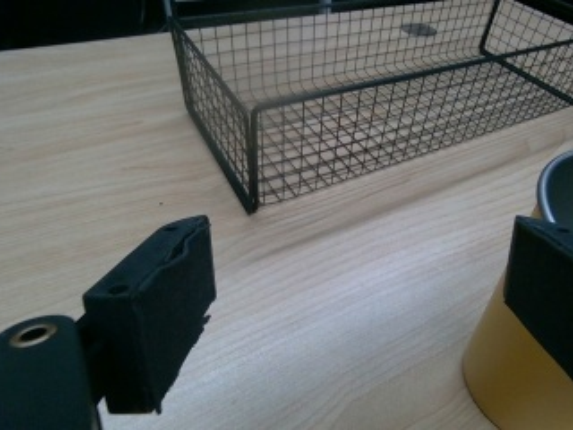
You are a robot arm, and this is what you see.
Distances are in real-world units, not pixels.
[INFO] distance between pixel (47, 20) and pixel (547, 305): 1.98 m
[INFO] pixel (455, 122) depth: 0.35 m
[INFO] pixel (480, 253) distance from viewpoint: 0.24 m
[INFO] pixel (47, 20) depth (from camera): 1.60 m
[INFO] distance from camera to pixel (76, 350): 0.06 m
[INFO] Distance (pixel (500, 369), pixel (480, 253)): 0.11 m
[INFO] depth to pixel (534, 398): 0.14 m
